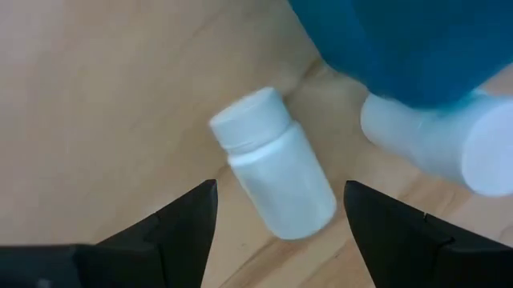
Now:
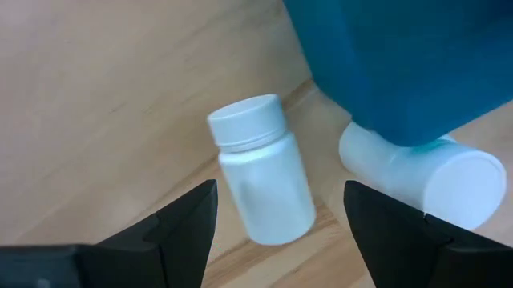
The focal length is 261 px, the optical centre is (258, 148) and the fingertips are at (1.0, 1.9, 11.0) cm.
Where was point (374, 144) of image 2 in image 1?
[397, 113]
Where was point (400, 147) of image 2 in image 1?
[423, 111]
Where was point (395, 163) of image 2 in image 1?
[423, 129]
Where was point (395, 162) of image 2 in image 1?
[423, 128]
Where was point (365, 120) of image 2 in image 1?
[381, 88]
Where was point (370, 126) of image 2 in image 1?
[388, 94]
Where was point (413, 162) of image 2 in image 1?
[443, 125]
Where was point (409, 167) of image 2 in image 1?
[440, 132]
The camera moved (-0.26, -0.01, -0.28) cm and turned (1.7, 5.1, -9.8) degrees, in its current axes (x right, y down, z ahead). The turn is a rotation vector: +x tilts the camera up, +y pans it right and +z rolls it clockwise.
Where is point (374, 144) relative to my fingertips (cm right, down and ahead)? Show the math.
Same point in image 1: (397, 113)
Lens distortion: small
With the camera's turn undone = (397, 113) rotated by (-1.7, -5.1, 9.8) degrees = (371, 143)
Parallax in x = 371 - 374 = -3 px, too small to triangulate
Depth by eye ≈ 12.3 cm
Right of the camera = (x - centre x) · depth / focal length = (374 - 258) · 12.3 / 261 = 5.5 cm
Down from the camera = (y - centre y) · depth / focal length = (144 - 148) · 12.3 / 261 = -0.2 cm
From the fingertips = (right, down, depth) - fingertips = (5.5, -0.2, 12.3) - (1.0, 1.9, 11.0) = (4.5, -2.1, 1.3) cm
Between the fingers? no
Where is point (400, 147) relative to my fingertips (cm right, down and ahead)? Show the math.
Same point in image 1: (423, 111)
Lens distortion: small
With the camera's turn undone = (423, 111) rotated by (-1.7, -5.1, 9.8) degrees = (395, 146)
Parallax in x = 395 - 400 = -5 px, too small to triangulate
Depth by eye ≈ 10.9 cm
Right of the camera = (x - centre x) · depth / focal length = (400 - 258) · 10.9 / 261 = 5.9 cm
Down from the camera = (y - centre y) · depth / focal length = (147 - 148) · 10.9 / 261 = 0.0 cm
From the fingertips = (right, down, depth) - fingertips = (5.9, 0.0, 10.9) - (1.0, 1.9, 11.0) = (4.9, -1.9, -0.1) cm
Between the fingers? no
